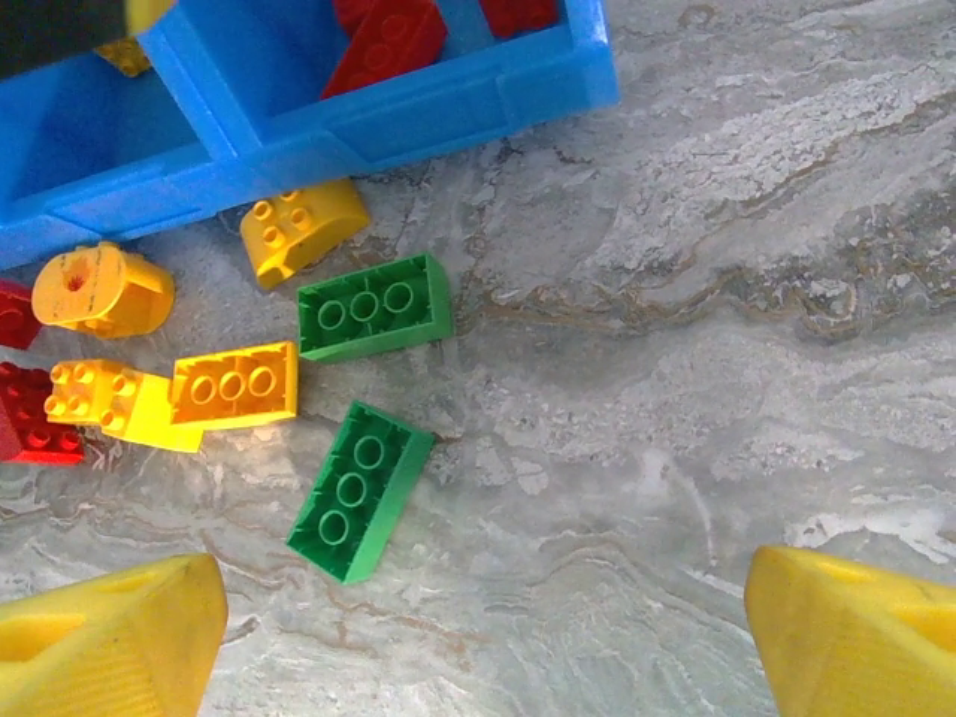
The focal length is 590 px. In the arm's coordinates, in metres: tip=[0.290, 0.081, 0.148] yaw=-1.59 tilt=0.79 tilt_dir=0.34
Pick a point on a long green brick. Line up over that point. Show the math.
Long green brick: pixel (374, 466)
Spot straight below the gripper: (606, 550)
Offset right in the picture ~ -0.083 m
Offset up in the picture ~ 0.032 m
Picture right, in the arm's axes = (cos(yaw), sin(yaw)) = (cos(-1.59), sin(-1.59)) = (-0.019, -1.000)
Picture up, in the arm's axes = (-sin(yaw), cos(yaw)) = (1.000, -0.019)
Move = offset right * picture right + offset up * picture up = -0.083 * (-0.019, -1.000) + 0.032 * (1.000, -0.019) = (0.034, 0.082) m
New position = tip + move = (0.290, 0.081) + (0.034, 0.082) = (0.324, 0.163) m
Length of the move = sqrt(0.034**2 + 0.082**2) = 0.089 m
Already lined up (within 0.02 m)? 0.089 >= 0.02, so no
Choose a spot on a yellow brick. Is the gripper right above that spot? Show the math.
Yellow brick: pixel (290, 230)
Spot straight below the gripper: (606, 550)
Offset right in the picture ~ -0.130 m
Offset up in the picture ~ 0.143 m
Picture right, in the arm's axes = (cos(yaw), sin(yaw)) = (cos(-1.59), sin(-1.59)) = (-0.019, -1.000)
Picture up, in the arm's axes = (-sin(yaw), cos(yaw)) = (1.000, -0.019)
Move = offset right * picture right + offset up * picture up = -0.130 * (-0.019, -1.000) + 0.143 * (1.000, -0.019) = (0.145, 0.127) m
New position = tip + move = (0.290, 0.081) + (0.145, 0.127) = (0.435, 0.208) m
Length of the move = sqrt(0.145**2 + 0.127**2) = 0.193 m
Lined up (within 0.02 m)? 0.193 >= 0.02, so no
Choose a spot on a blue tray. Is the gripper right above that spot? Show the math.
Blue tray: pixel (214, 145)
Spot straight below the gripper: (606, 550)
Offset right in the picture ~ -0.137 m
Offset up in the picture ~ 0.160 m
Picture right, in the arm's axes = (cos(yaw), sin(yaw)) = (cos(-1.59), sin(-1.59)) = (-0.019, -1.000)
Picture up, in the arm's axes = (-sin(yaw), cos(yaw)) = (1.000, -0.019)
Move = offset right * picture right + offset up * picture up = -0.137 * (-0.019, -1.000) + 0.160 * (1.000, -0.019) = (0.163, 0.134) m
New position = tip + move = (0.290, 0.081) + (0.163, 0.134) = (0.453, 0.215) m
Length of the move = sqrt(0.163**2 + 0.134**2) = 0.211 m
Lined up (within 0.02 m)? 0.211 >= 0.02, so no
